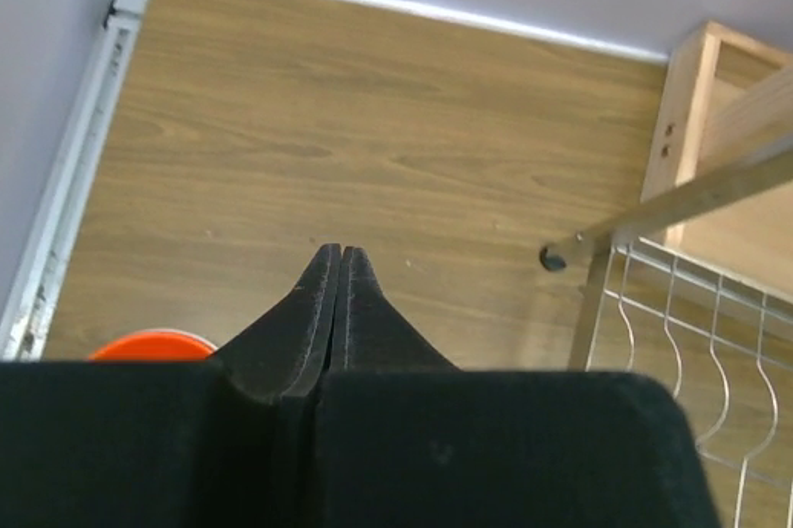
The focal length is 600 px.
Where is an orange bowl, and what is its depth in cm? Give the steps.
Pixel: (155, 345)
Edges: (106, 345), (213, 345)
Size in the image = 213 - 106 = 107 px
Real size ≈ 6.3 cm
Depth = focal length × real size / size in the image = 600 × 6.3 / 107 = 35.3 cm
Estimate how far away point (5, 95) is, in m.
0.406
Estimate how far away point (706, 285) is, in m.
0.463
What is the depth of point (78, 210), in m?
0.454
